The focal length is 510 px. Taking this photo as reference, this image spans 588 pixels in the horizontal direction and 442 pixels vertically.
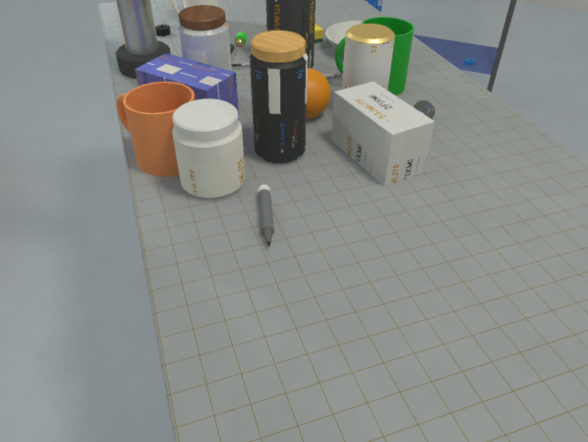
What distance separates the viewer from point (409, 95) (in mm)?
815

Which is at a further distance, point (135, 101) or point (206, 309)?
point (135, 101)

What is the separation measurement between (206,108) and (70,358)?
0.932 metres

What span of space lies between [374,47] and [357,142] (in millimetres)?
131

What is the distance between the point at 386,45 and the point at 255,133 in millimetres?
211

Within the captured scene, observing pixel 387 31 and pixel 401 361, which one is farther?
pixel 387 31

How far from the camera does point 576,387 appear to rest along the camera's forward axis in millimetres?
422

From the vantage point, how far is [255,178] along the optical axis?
2.108ft

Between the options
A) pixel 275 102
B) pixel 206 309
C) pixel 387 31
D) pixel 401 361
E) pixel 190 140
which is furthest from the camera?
pixel 387 31

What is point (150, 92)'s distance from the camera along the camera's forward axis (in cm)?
65.3

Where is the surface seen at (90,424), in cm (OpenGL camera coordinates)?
(-44.5, -44.6, -112.9)

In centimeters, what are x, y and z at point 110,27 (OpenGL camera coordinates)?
(-36.7, 38.7, -103.3)

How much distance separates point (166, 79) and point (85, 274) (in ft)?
3.137

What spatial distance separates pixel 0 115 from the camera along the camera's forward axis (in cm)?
216.4

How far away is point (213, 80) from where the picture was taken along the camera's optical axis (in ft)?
2.245

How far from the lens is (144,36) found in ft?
2.713

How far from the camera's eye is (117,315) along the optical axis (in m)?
1.360
